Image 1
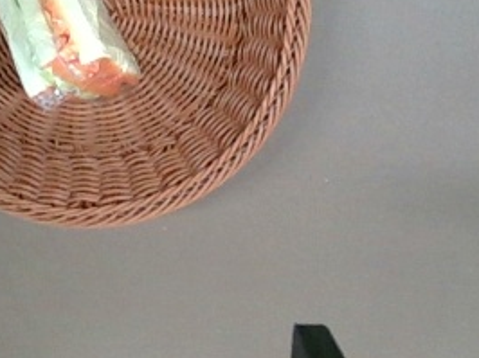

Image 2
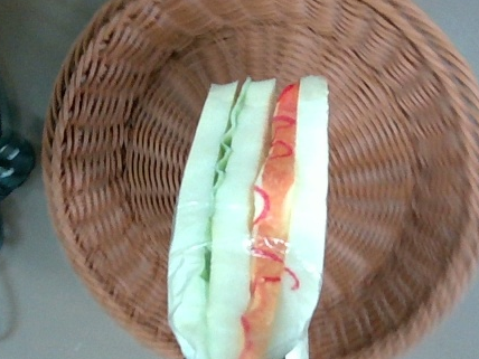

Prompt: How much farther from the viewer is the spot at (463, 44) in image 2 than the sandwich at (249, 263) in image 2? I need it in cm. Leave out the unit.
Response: 14.5

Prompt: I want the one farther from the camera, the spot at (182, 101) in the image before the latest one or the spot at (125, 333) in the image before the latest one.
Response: spot at (125, 333) in the image before the latest one

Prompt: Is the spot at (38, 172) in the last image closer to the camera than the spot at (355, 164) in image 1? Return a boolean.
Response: true

